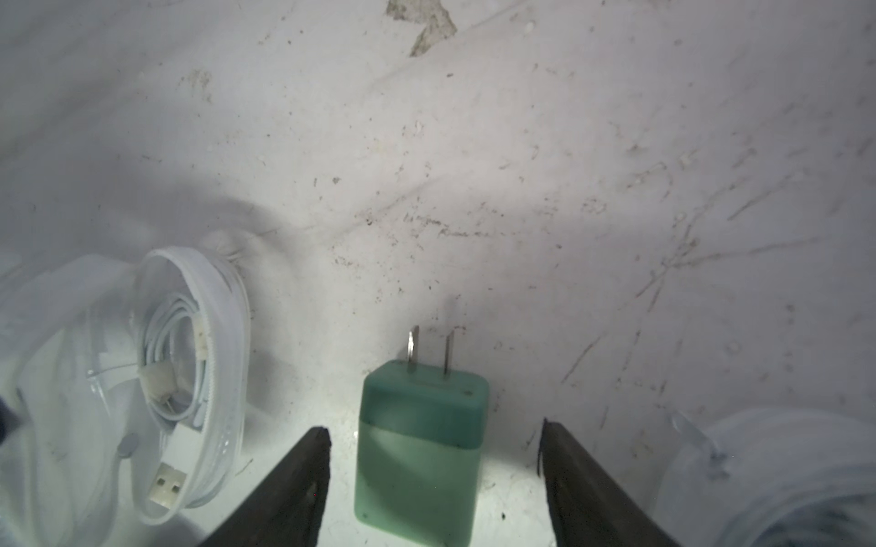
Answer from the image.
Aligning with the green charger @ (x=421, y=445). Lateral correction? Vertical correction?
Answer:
left 0.004 meters, down 0.004 meters
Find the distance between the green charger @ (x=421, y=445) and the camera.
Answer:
0.098 meters
